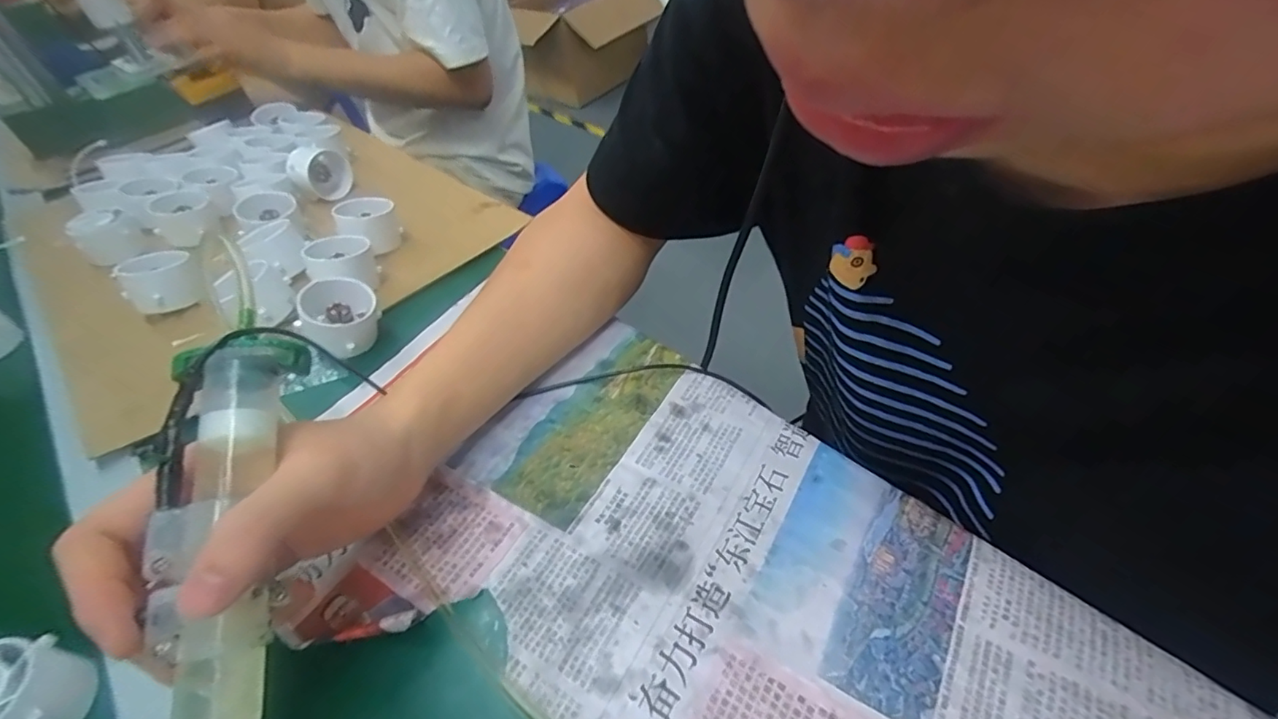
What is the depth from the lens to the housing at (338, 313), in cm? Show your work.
Opposite edges: (297, 313), (381, 313)
Physical size across the view ≈ 6.3 cm
Apparent size = 381 - 297 = 84 px
Focal length ≈ 550 px
Distance from the camera = focal length × physical size / apparent size = 550 × 6.3 / 84 = 41.2 cm
